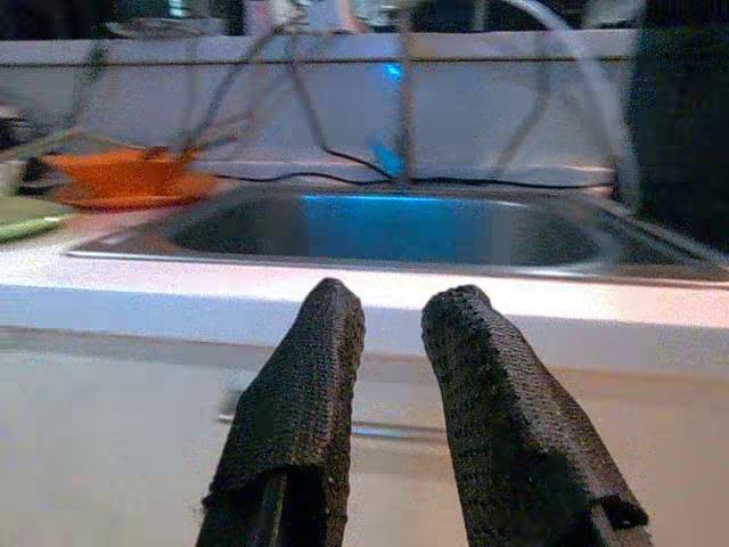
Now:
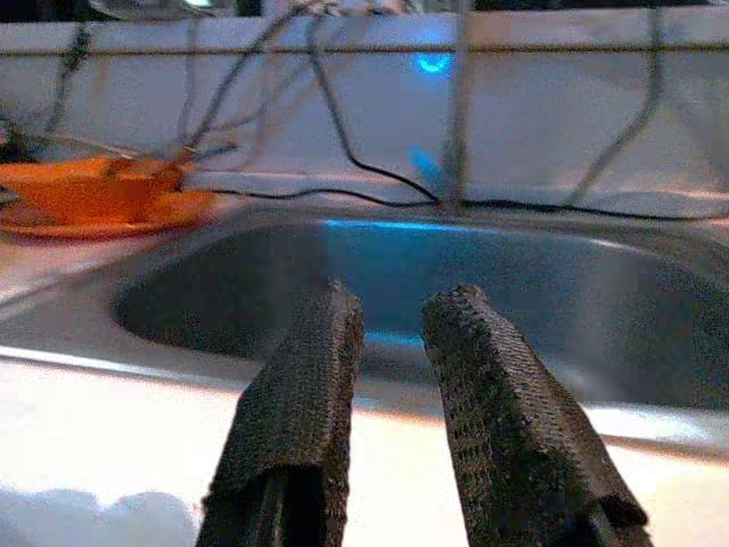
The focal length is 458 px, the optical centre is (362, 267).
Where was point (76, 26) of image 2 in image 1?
[93, 43]
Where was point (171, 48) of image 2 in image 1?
[175, 60]
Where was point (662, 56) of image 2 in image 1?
[550, 65]
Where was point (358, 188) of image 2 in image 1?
[329, 171]
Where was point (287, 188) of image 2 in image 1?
[272, 173]
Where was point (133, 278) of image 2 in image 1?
[175, 227]
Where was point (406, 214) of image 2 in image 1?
[368, 190]
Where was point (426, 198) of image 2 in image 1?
[383, 177]
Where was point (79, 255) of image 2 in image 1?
[128, 216]
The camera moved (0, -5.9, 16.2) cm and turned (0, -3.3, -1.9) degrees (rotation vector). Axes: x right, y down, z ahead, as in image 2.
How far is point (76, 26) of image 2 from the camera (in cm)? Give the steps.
Match in image 1: (93, 43)
Lens distortion: small
Without the rotation = (93, 43) rotated by (0, 3.3, 1.9) degrees = (135, 42)
Disparity in x = 135 - 76 = 59 px
Pixels from centre = 135 - 362 = -227 px
Depth = (focal length * move right - pixels from centre * move ahead) / disparity = (458 * 0 - (-227) * 16.2) / 59 = (0 - (-3677.4)) / 59 = 3677.4 / 59 = 62.3 cm
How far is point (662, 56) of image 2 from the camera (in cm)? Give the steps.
Match in image 1: (550, 65)
Lens distortion: small
Without the rotation = (550, 65) rotated by (0, 3.3, 1.9) degrees = (588, 67)
Disparity in x = 588 - 662 = -74 px
Pixels from centre = 588 - 362 = 226 px
Depth = (focal length * move right - pixels from centre * move ahead) / disparity = (458 * 0 - 226 * 16.2) / (-74) = (0 - 3661.2) / (-74) = -3661.2 / (-74) = 49.5 cm
